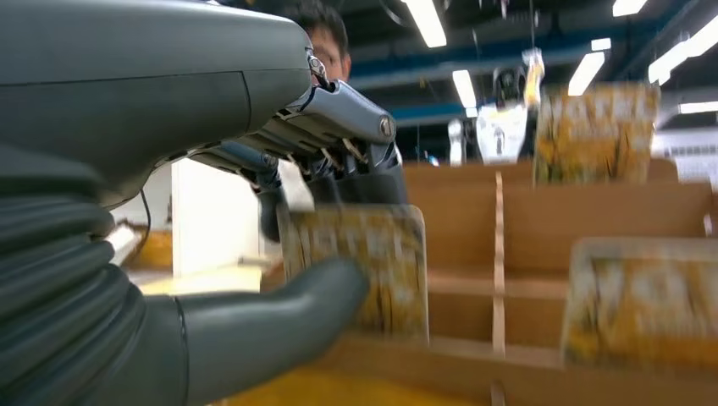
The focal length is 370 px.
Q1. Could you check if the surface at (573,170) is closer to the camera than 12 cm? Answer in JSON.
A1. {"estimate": false}

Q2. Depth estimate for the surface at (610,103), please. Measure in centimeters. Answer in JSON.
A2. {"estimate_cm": 20.1}

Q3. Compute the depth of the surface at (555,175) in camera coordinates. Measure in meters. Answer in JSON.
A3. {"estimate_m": 0.219}

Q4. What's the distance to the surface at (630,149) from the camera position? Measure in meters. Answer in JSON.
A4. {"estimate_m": 0.204}

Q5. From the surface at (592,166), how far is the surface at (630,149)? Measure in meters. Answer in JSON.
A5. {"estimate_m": 0.020}

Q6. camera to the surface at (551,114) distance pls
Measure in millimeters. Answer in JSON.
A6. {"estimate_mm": 211}

